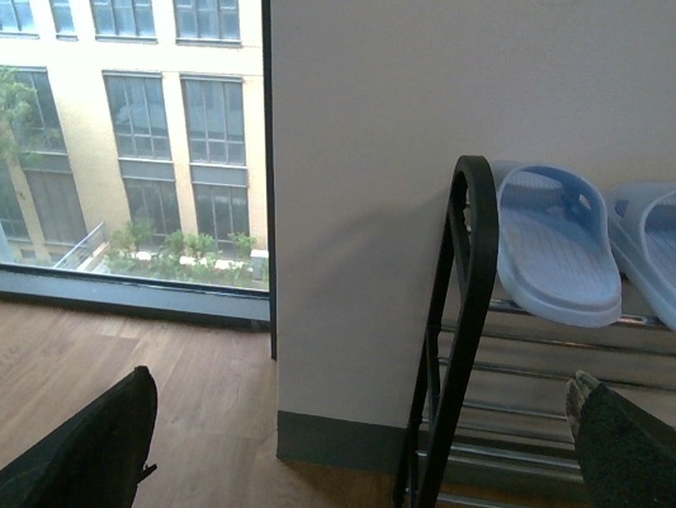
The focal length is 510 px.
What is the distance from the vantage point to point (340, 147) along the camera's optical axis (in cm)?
53.2

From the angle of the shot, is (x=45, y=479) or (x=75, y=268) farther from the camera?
(x=75, y=268)

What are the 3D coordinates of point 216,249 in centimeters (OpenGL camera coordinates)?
(-27.6, 1.0, -113.5)

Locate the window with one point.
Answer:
[98,120]

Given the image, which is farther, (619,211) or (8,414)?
(8,414)

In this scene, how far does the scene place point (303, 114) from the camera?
519 mm

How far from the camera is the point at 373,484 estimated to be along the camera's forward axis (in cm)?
77.7

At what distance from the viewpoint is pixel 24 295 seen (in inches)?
44.49

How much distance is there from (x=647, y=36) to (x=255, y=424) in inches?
30.00

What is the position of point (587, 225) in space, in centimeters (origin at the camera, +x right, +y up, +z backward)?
(20.7, 2.3, -43.0)

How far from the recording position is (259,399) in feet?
3.032

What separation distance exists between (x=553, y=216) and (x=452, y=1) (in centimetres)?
20.8

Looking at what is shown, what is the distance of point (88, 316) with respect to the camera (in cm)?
110.9

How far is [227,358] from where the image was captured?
40.14 inches

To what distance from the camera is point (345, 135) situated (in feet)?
1.723

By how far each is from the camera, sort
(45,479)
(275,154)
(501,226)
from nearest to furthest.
(45,479) → (501,226) → (275,154)

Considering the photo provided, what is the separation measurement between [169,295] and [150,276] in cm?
7.9

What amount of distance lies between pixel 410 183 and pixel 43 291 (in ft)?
3.214
